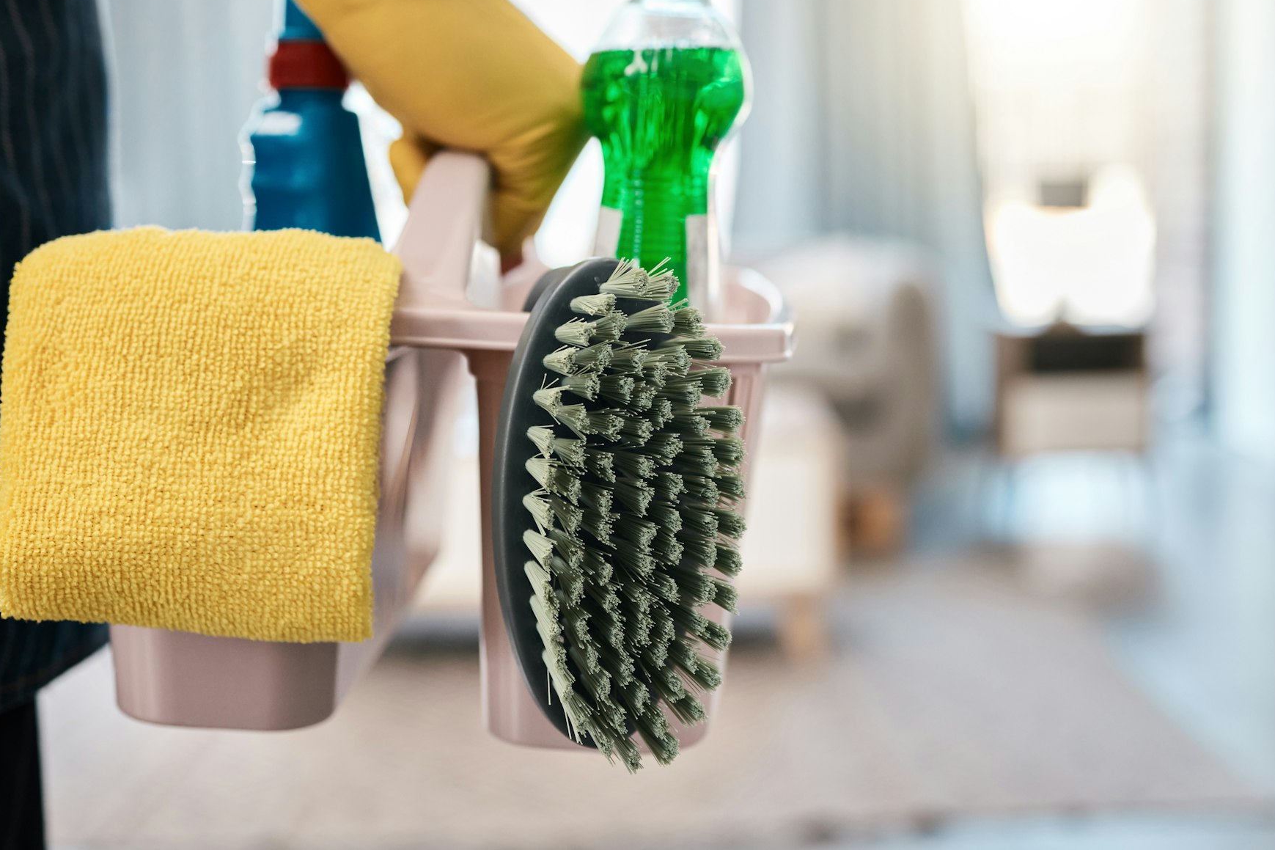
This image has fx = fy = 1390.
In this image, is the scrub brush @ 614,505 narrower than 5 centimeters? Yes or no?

No.

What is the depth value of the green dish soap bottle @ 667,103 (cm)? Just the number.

48.0

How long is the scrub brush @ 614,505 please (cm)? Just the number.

14.8

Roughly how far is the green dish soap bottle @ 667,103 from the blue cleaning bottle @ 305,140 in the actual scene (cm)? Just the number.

13.8

